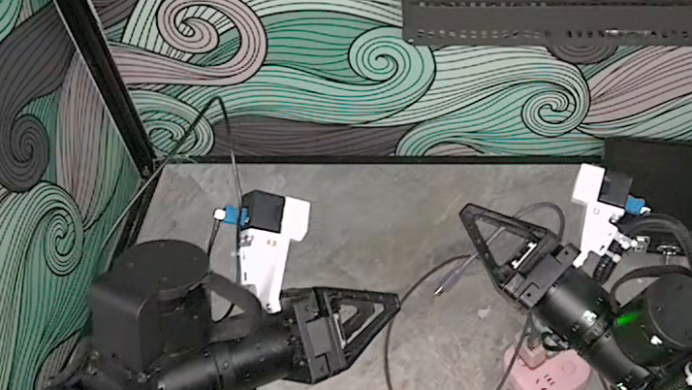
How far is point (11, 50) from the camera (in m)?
0.906
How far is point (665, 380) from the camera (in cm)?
56.1
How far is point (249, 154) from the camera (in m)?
1.278
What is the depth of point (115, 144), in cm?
118.6
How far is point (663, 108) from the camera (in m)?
1.213
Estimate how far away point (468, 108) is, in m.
1.204
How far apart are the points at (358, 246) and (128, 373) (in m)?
0.691
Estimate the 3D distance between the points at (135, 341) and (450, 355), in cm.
61.8
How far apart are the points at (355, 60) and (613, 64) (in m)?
0.417
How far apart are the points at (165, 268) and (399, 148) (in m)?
0.841
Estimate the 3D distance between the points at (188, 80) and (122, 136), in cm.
15.5
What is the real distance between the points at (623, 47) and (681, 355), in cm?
71.6
